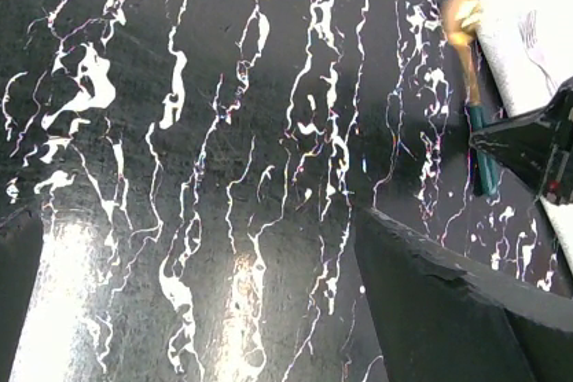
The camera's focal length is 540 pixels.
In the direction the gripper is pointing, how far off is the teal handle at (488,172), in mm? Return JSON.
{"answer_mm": 218}
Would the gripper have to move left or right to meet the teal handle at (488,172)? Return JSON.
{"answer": "right"}
